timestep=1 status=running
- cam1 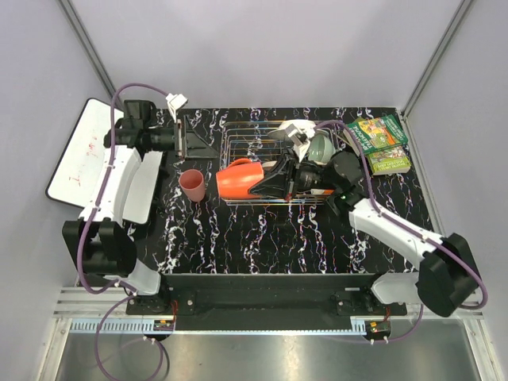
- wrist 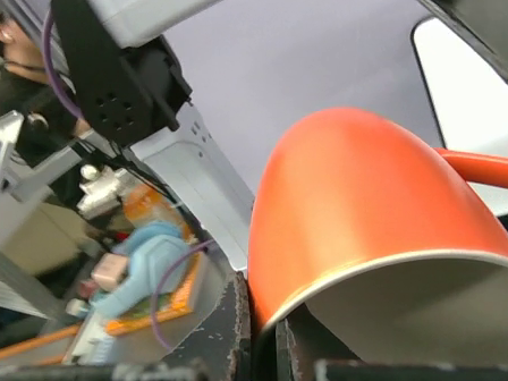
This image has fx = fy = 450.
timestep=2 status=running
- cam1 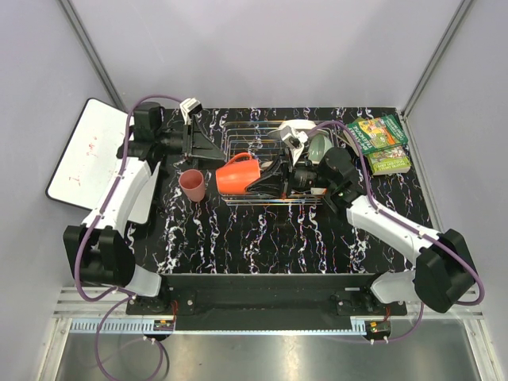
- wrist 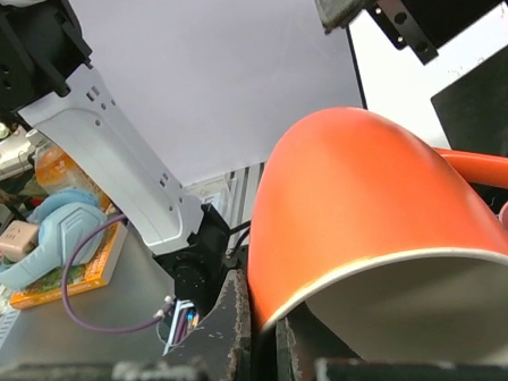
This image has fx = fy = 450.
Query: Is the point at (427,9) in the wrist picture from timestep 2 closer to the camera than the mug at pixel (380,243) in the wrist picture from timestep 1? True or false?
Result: False
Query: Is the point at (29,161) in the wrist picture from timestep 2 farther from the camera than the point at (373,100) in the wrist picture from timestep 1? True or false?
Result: True
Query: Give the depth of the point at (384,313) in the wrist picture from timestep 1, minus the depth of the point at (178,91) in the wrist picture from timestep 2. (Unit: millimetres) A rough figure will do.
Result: -595 millimetres
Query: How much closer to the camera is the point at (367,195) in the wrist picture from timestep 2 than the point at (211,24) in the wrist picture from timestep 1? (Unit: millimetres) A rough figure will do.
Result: 581 millimetres
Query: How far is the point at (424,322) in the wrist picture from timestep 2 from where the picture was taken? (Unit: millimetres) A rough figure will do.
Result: 144 millimetres
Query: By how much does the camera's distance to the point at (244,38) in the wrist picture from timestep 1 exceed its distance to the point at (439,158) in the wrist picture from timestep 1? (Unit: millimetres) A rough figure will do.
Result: 564 millimetres
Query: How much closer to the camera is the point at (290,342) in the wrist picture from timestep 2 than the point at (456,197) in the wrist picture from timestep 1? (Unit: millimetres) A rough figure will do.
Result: 24 millimetres
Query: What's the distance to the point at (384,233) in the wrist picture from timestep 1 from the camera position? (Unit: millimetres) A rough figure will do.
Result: 97 millimetres
